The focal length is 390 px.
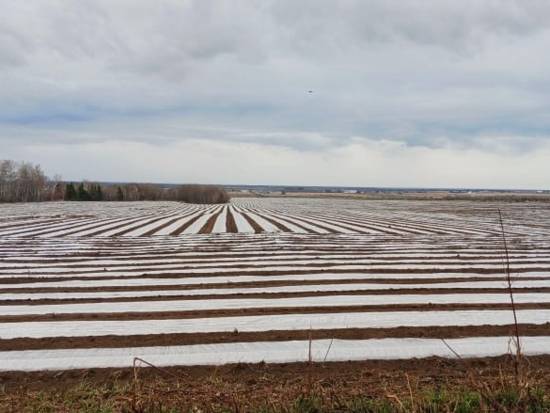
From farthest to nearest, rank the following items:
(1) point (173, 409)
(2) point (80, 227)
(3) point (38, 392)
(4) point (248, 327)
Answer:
(2) point (80, 227), (4) point (248, 327), (3) point (38, 392), (1) point (173, 409)

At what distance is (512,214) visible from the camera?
37.8 m

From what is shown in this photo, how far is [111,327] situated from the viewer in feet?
20.7

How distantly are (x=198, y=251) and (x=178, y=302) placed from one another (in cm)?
662

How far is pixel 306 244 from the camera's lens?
52.6 ft

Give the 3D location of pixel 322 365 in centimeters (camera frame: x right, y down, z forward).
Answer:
(59, 196, 480)

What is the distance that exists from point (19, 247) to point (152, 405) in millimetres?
15118

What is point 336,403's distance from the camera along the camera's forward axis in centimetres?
348

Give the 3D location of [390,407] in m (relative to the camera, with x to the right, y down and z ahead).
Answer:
(0.95, 1.64, 3.12)

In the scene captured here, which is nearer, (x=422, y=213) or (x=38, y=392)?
(x=38, y=392)

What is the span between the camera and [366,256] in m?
12.8

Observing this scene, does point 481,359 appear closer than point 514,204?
Yes

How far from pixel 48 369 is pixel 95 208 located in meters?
49.3

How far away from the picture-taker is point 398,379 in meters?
4.32

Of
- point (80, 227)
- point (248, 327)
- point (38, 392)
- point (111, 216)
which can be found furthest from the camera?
point (111, 216)

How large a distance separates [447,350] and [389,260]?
6983mm

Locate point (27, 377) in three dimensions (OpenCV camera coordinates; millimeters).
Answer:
(-2828, 1974, 4776)

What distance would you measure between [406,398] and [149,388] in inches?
102

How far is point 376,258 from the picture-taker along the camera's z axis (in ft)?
40.5

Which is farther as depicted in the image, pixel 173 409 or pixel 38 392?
pixel 38 392

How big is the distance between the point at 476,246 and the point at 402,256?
14.2 ft

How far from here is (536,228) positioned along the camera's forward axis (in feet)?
74.3

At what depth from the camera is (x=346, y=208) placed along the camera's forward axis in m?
50.8
